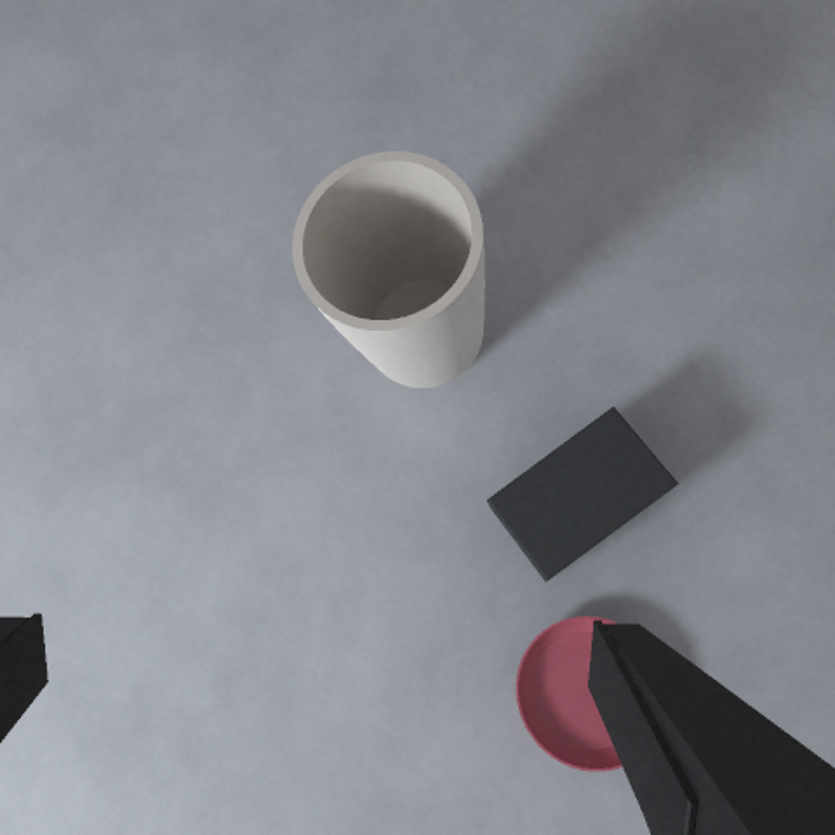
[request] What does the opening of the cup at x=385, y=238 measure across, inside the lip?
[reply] 7.3 cm
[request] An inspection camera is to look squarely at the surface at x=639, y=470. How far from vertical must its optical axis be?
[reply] 0°
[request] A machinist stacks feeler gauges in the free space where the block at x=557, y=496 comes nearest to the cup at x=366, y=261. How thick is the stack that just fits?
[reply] 6.7 cm
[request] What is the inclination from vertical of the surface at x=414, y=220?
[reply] 3°
